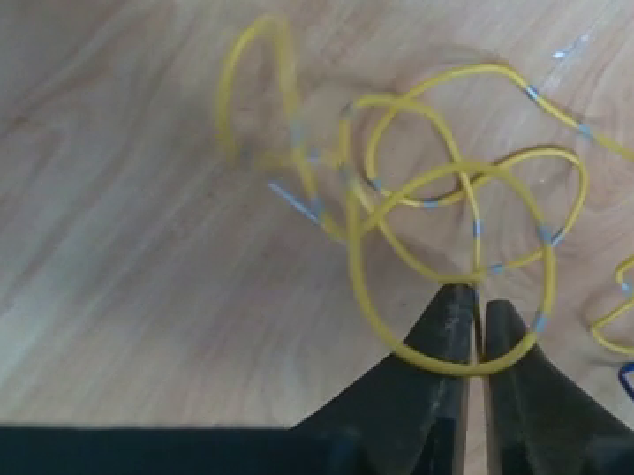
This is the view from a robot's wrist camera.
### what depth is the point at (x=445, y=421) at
0.086 metres

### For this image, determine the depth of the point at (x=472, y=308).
0.146 metres

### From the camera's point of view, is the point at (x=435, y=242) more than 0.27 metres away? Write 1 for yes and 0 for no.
0

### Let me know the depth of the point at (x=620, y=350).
0.177 metres

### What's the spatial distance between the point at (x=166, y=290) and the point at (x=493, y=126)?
0.067 metres

